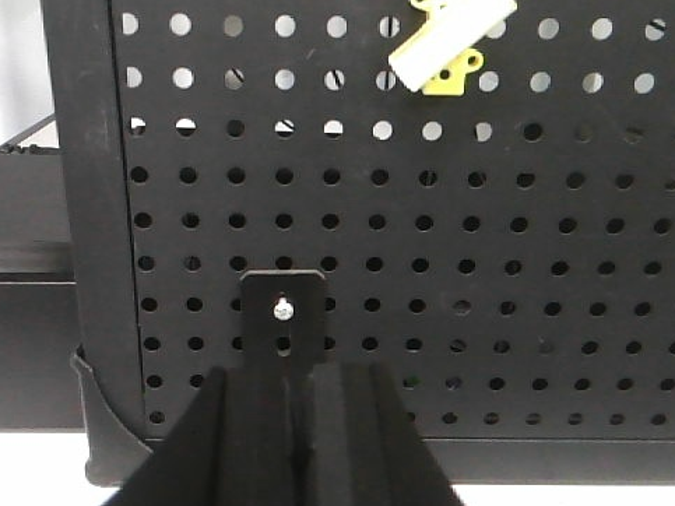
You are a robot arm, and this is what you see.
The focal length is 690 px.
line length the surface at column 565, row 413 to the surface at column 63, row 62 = 21.4 centimetres.
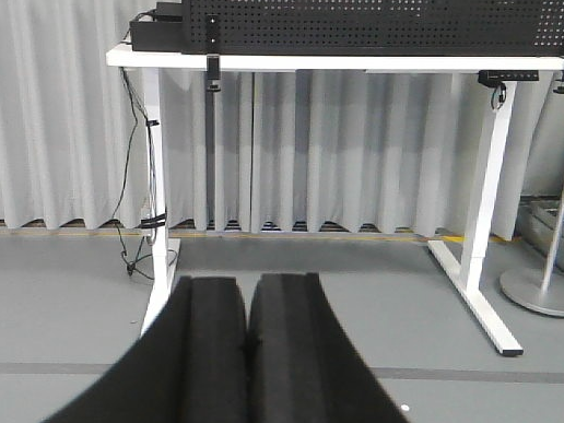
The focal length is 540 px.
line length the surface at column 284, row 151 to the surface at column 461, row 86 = 70.2 centimetres.
